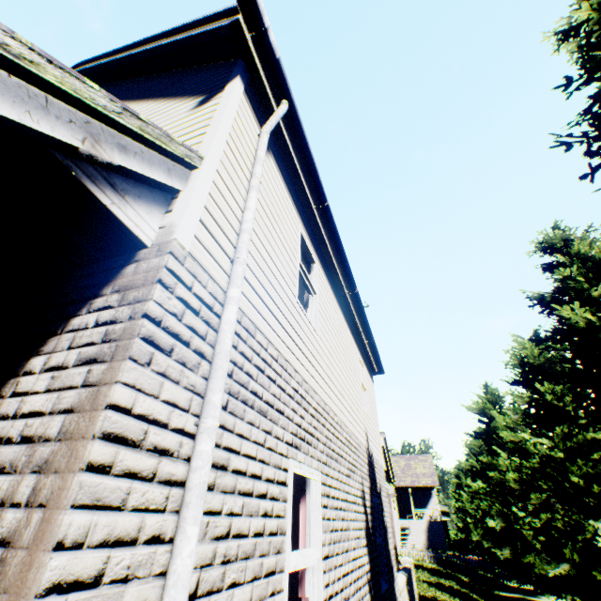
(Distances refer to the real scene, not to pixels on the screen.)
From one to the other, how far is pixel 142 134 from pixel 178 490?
203 centimetres

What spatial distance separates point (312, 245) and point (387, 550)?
24.9ft

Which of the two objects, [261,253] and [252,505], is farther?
[261,253]

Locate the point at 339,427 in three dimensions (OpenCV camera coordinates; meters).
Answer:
(0.66, 2.14, 5.06)

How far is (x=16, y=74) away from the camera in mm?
1255

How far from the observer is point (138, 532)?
1.31 m

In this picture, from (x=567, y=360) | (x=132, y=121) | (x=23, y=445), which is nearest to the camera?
(x=23, y=445)

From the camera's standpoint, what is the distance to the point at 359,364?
8547 mm

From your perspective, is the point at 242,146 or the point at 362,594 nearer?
the point at 242,146

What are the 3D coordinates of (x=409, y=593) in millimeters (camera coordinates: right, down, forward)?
(3481, 9338, 9562)

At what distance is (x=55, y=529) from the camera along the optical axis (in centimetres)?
106

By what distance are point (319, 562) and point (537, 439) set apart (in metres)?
11.9

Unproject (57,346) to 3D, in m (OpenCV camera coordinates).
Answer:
(-1.36, 0.26, 1.69)

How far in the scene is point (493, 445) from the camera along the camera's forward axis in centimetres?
2056

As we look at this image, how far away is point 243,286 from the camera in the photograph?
2688mm

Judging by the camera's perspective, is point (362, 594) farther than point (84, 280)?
Yes

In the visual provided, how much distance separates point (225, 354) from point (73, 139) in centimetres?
140

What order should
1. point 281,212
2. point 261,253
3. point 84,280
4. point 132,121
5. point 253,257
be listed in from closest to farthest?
1. point 132,121
2. point 84,280
3. point 253,257
4. point 261,253
5. point 281,212

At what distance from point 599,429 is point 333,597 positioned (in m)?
7.93

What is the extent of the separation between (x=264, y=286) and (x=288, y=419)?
1391 mm

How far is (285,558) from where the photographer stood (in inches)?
98.1

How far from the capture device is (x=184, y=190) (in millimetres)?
2252

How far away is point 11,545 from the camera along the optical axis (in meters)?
1.08
